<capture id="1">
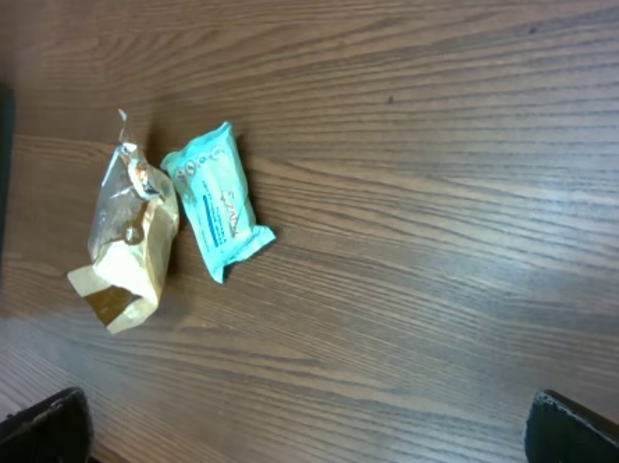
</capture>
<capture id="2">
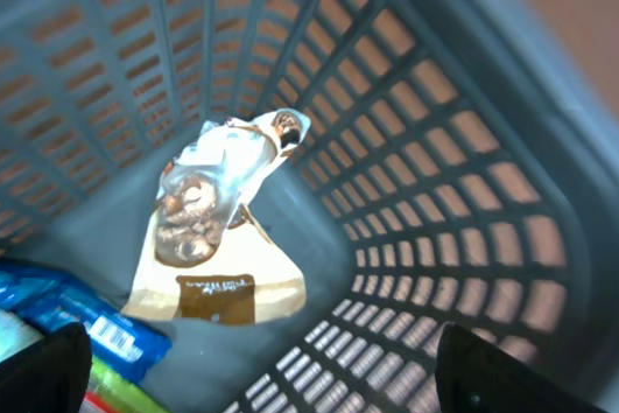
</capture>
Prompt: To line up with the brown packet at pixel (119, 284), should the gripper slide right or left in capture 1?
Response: left

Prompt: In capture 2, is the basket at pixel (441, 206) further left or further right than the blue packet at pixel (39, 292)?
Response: right

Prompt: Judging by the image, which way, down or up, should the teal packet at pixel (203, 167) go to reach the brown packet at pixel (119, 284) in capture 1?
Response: down

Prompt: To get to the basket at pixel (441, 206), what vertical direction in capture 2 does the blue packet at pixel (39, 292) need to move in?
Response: up

